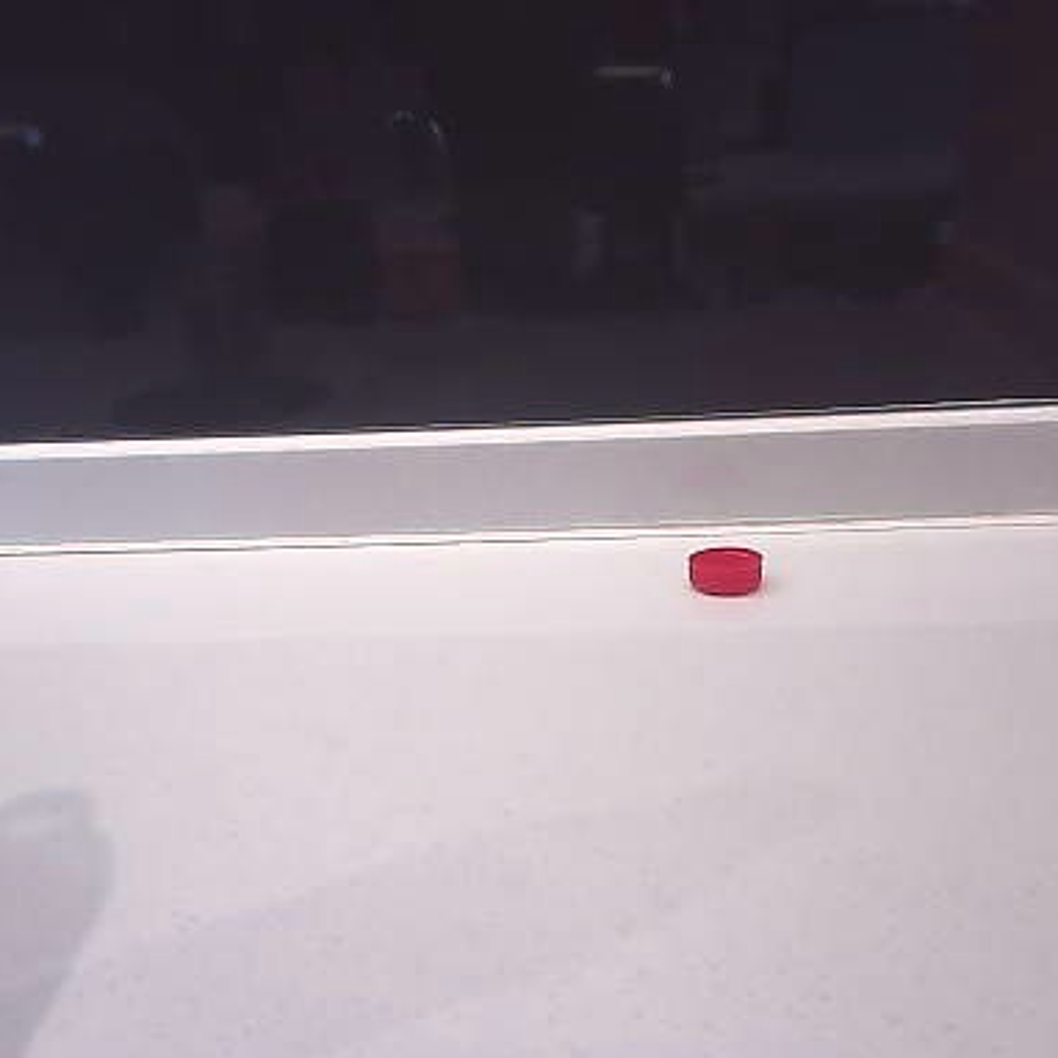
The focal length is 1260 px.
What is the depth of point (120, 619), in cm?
57.6
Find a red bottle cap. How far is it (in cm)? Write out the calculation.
Location: (718, 569)
Endpoints: (691, 571), (760, 571)
Apparent size = 760 - 691 = 69 px
Physical size ≈ 3.1 cm
Distance from the camera = focal length * physical size / apparent size = 1260 * 3.1 / 69 = 56.6 cm
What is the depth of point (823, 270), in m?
0.62
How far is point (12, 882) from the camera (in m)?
0.38
